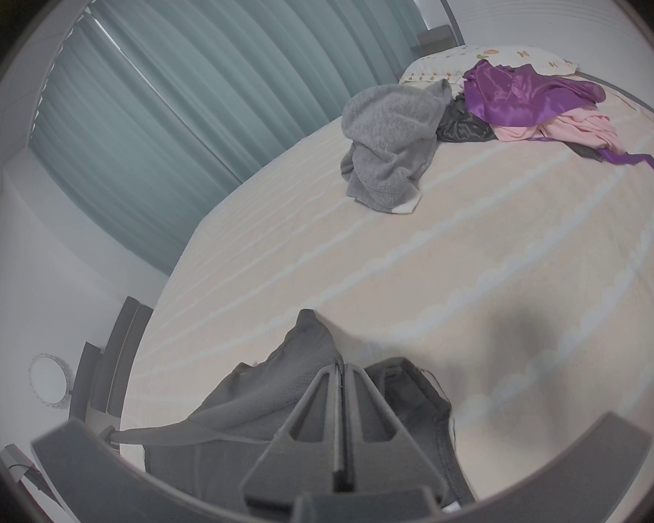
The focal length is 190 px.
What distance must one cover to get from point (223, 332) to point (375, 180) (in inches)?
12.57

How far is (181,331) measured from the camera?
1.293 feet

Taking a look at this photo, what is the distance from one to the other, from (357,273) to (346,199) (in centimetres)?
15.5

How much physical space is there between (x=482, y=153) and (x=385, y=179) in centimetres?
17.0

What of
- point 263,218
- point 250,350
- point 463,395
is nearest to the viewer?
point 463,395

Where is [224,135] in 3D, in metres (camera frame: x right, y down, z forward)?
(-0.720, -0.874, 1.120)

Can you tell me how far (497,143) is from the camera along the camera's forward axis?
0.20 metres

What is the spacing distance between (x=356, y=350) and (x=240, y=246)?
1.306 feet

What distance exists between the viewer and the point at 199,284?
1.589 feet

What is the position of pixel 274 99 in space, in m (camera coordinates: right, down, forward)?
(-0.346, -1.032, 1.004)

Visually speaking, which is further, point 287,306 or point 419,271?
point 287,306

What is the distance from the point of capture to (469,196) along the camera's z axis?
184 millimetres

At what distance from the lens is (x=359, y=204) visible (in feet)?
0.94

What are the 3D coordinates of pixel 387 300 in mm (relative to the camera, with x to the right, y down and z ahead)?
(56, 36, 173)

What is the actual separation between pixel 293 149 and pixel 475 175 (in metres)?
0.87

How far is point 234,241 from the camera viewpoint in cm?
49.9

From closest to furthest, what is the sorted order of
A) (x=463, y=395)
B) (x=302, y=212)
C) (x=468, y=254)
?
(x=463, y=395) < (x=468, y=254) < (x=302, y=212)

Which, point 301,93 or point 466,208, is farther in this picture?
point 301,93

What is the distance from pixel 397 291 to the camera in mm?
172

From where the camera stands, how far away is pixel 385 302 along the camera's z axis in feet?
0.56

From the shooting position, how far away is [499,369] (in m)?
0.09

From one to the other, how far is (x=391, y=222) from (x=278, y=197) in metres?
0.38

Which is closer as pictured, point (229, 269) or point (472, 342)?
point (472, 342)
